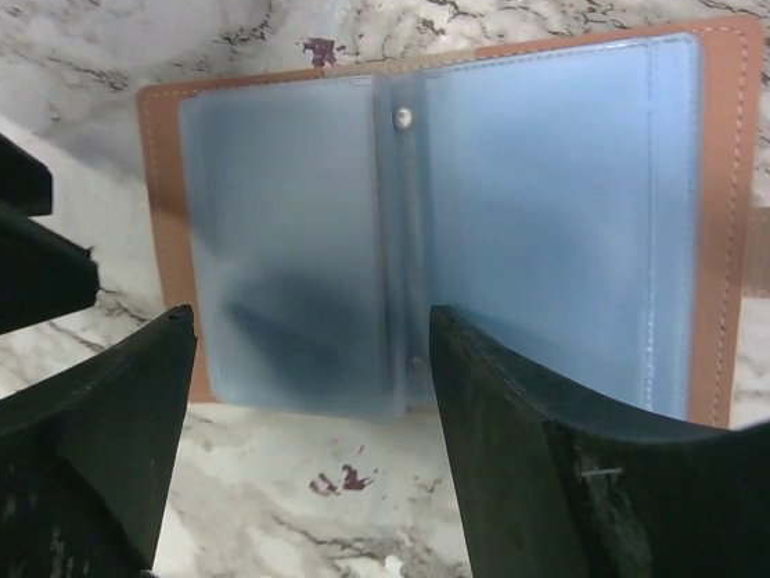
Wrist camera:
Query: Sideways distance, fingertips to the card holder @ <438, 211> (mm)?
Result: Right: 35 mm
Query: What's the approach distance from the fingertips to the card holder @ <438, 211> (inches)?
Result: 0.8 in
